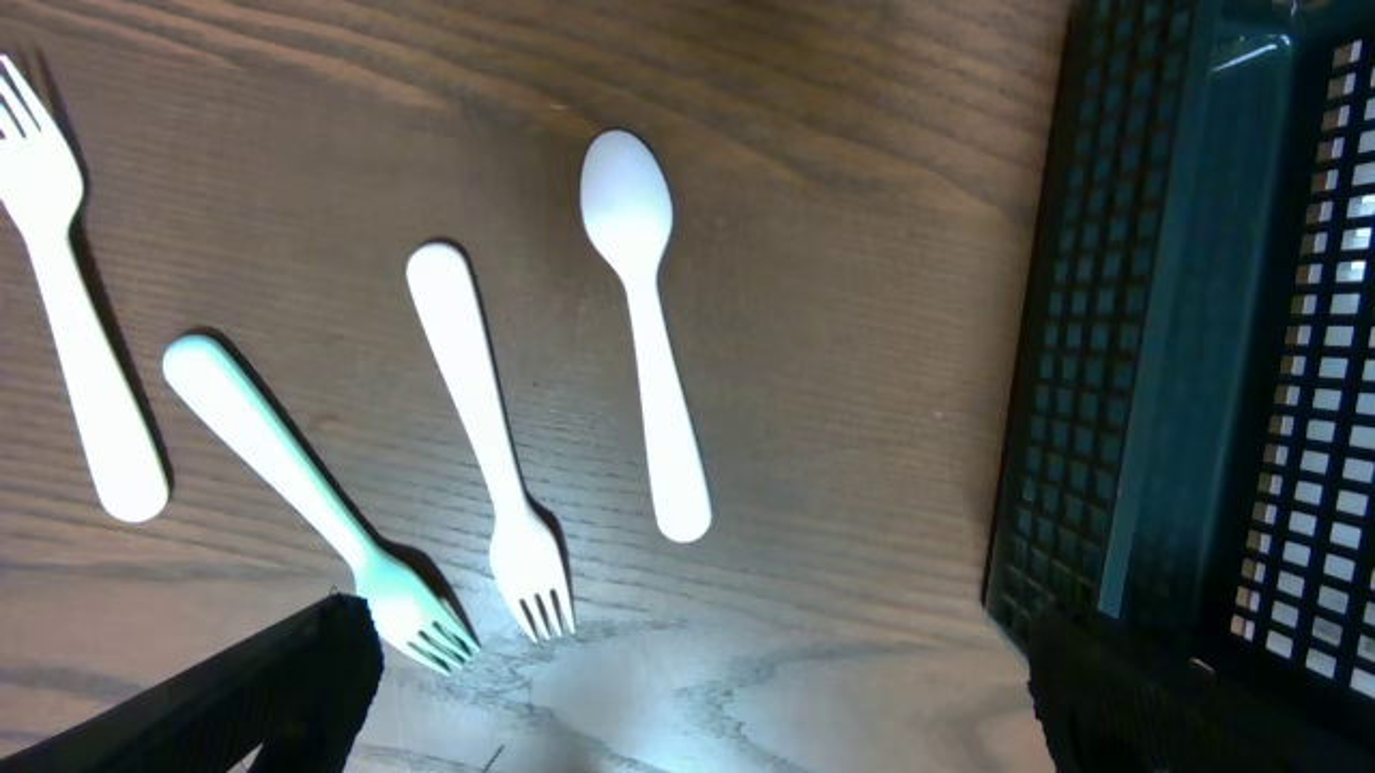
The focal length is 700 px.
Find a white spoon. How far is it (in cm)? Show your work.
Location: (628, 207)
Edges: (615, 131), (674, 539)
Span in the image = sqrt((674 - 615)^2 + (539 - 131)^2) = 412 px
Actual span ≈ 16.1 cm
Depth = focal length * actual span / span in the image = 700 * 16.1 / 412 = 27.4 cm
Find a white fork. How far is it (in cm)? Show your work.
Location: (527, 561)
Edges: (433, 242), (549, 638)
Span in the image = sqrt((549 - 433)^2 + (638 - 242)^2) = 413 px
Actual span ≈ 16.1 cm
Depth = focal length * actual span / span in the image = 700 * 16.1 / 413 = 27.3 cm
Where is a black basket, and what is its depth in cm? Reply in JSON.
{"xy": [1187, 490], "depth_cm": 30.1}
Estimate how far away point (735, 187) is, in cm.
27.2
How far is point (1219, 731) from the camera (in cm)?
6.0
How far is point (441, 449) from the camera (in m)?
0.269
